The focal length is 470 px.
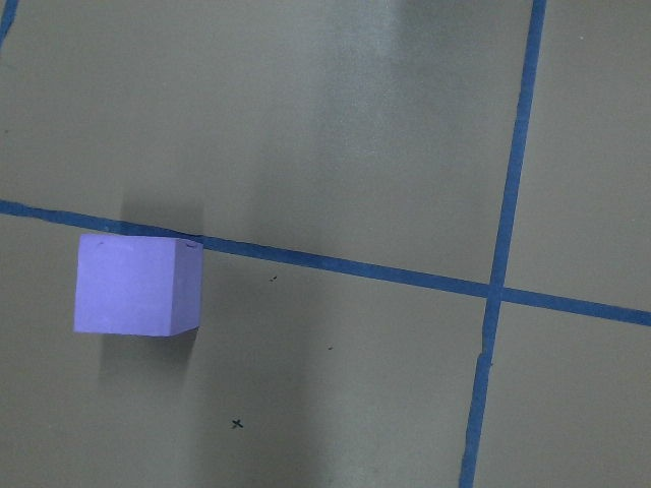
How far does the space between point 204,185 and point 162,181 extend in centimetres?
3.2

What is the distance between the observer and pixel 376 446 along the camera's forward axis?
0.33 m

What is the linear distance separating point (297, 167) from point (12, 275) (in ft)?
0.73

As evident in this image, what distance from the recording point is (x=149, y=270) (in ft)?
0.93

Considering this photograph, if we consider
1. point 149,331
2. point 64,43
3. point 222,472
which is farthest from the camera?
point 64,43

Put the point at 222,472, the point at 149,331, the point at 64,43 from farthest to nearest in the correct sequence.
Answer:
the point at 64,43 > the point at 222,472 > the point at 149,331

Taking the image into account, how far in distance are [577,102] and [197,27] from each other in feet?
0.94

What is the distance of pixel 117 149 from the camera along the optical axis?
34.8 cm

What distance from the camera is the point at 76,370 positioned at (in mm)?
338

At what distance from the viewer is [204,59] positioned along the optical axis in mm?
352

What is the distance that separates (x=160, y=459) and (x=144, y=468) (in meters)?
0.01

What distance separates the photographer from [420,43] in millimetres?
351

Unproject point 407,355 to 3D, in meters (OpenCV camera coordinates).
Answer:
(0.058, 0.081, 0.336)

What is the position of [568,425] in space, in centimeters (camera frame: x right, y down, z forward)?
(17.1, 13.0, 33.2)

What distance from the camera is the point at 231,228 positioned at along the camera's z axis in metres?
0.34

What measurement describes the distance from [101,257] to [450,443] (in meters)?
0.26

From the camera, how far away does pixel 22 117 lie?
350 millimetres

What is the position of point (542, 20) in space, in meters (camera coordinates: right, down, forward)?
(0.161, -0.166, 0.351)

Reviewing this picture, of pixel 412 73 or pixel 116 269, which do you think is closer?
pixel 116 269

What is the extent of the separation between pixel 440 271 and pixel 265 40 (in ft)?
0.71

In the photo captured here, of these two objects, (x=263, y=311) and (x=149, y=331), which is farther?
(x=263, y=311)

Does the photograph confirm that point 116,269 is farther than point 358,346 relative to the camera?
No

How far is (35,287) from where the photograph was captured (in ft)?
1.12
